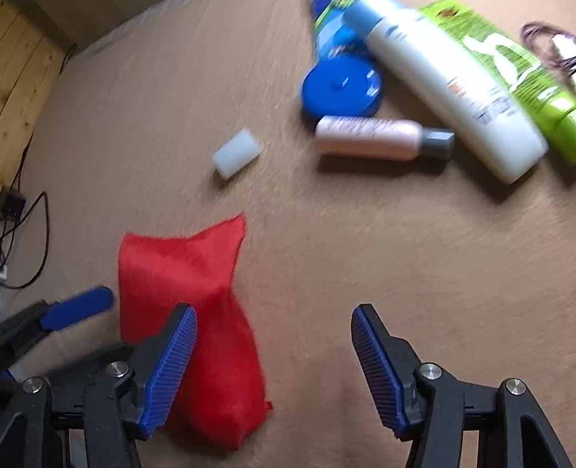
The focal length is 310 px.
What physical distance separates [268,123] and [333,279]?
11.3 centimetres

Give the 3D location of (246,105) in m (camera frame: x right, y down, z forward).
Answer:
(-0.030, -0.094, 0.212)

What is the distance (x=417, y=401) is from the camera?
6.8 cm

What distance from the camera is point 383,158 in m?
0.163

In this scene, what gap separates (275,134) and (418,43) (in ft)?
0.354

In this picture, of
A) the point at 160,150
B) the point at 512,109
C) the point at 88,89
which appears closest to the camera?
the point at 512,109

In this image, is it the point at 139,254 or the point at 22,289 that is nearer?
the point at 139,254

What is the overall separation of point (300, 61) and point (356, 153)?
0.097 meters

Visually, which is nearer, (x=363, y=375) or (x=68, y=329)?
(x=363, y=375)

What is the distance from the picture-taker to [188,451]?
0.550ft

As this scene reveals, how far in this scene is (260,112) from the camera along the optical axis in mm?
205

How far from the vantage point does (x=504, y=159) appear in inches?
4.68

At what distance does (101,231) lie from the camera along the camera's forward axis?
0.829 ft

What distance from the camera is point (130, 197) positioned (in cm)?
24.2

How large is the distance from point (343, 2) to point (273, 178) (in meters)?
0.156

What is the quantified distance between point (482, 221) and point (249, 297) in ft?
0.444

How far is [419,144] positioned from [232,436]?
0.582 feet

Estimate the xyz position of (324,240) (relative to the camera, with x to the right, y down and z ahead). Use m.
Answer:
(0.020, 0.003, 0.167)

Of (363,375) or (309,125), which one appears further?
(309,125)

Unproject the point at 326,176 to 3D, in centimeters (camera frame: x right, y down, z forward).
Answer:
(2.2, -3.3, 17.4)

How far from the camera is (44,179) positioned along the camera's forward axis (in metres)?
0.353

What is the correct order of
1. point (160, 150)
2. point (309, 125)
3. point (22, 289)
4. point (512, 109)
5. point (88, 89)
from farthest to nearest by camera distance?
1. point (88, 89)
2. point (22, 289)
3. point (160, 150)
4. point (309, 125)
5. point (512, 109)

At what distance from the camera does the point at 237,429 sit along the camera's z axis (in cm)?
13.3
